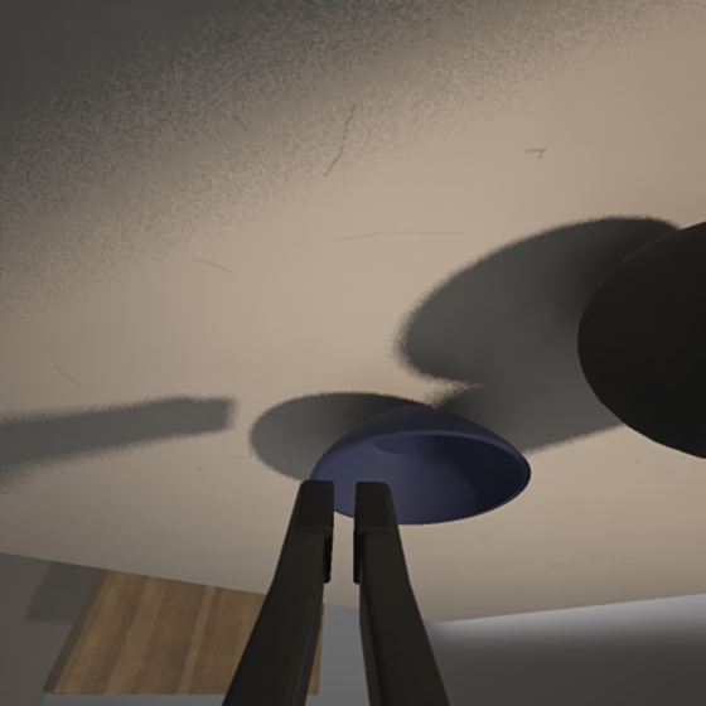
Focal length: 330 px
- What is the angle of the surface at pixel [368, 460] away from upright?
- 47 degrees
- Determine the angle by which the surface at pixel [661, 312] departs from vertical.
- 13 degrees
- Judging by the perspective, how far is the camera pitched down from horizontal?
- 45 degrees
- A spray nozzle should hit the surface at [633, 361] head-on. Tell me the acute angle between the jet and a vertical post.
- 75 degrees
